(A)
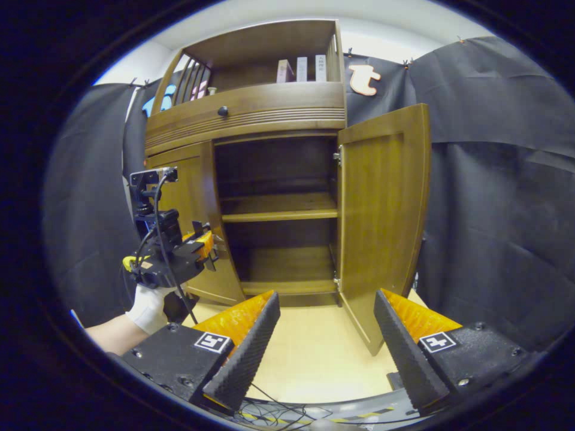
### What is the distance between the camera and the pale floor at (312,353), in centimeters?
40.1 cm

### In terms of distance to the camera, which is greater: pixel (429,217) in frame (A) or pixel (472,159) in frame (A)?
pixel (429,217) in frame (A)

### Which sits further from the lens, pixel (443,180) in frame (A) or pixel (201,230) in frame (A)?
pixel (443,180) in frame (A)

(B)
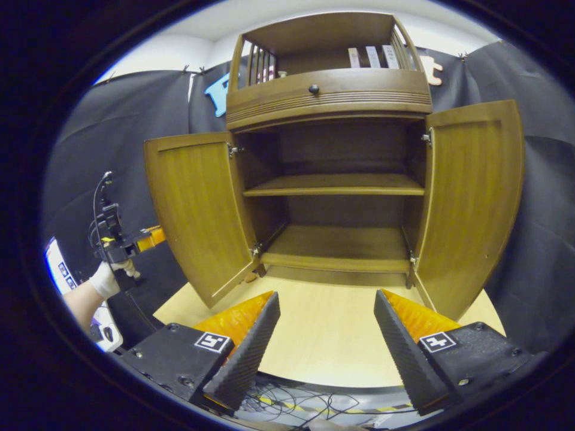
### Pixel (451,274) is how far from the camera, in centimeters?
25.7 cm

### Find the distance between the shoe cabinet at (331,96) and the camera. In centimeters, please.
37.0 cm

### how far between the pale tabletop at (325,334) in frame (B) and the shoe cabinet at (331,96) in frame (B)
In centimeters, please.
70.8 cm

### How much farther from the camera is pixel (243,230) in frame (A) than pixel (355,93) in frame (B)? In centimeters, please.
54.4 cm

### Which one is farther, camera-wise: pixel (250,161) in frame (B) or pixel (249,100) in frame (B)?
pixel (250,161) in frame (B)

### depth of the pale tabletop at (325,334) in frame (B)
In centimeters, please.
42.7 cm

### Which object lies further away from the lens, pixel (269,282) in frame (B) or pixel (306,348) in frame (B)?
pixel (269,282) in frame (B)

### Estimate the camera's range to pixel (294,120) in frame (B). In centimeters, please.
43.5 cm

